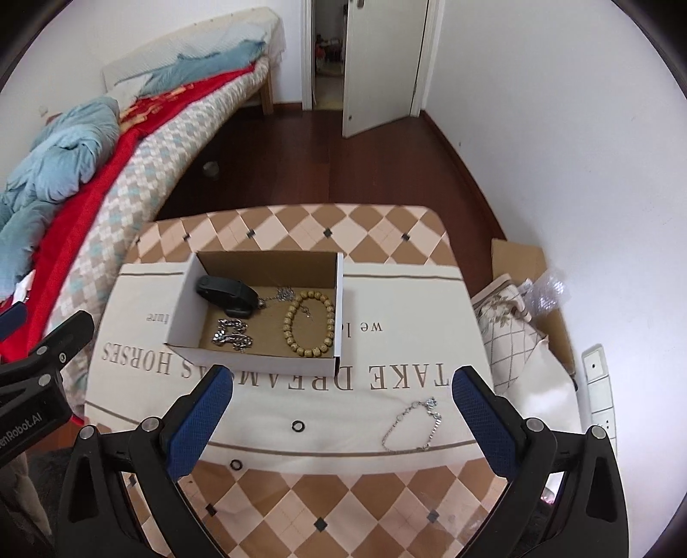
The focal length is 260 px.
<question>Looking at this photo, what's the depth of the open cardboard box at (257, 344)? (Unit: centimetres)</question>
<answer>Somewhere near 30.2 cm.</answer>
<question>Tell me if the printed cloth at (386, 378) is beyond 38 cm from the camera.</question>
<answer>no</answer>
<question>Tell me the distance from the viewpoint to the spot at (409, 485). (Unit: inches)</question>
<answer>I'd estimate 8.7 in.</answer>
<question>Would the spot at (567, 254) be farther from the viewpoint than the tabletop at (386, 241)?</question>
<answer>yes</answer>
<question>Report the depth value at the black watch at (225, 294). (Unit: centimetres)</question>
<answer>Close to 28.5 cm.</answer>
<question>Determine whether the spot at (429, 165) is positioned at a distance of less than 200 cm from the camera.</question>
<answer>yes</answer>
